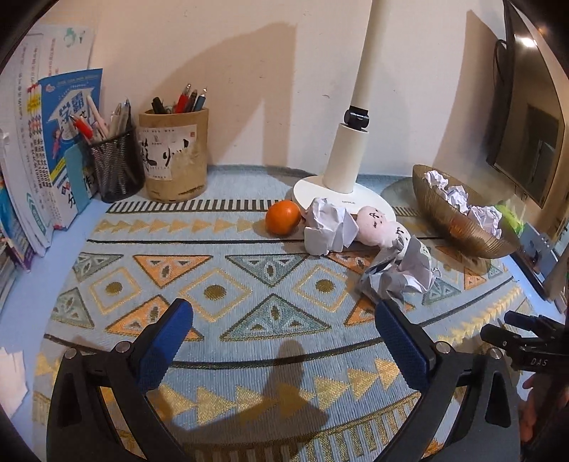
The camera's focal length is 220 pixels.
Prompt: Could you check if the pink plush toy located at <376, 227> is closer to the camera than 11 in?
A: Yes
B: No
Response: A

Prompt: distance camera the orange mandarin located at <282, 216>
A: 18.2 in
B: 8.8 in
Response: B

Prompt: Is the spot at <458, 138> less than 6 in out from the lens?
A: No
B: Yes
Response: A

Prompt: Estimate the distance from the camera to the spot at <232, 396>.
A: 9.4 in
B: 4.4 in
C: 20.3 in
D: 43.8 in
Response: B

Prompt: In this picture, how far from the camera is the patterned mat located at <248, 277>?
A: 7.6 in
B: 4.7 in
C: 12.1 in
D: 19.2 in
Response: A

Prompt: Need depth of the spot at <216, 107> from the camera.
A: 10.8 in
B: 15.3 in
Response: A

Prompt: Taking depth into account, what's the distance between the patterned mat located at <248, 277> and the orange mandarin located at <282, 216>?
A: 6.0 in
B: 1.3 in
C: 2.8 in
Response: C

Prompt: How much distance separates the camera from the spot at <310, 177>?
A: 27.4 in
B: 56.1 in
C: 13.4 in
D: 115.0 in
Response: C

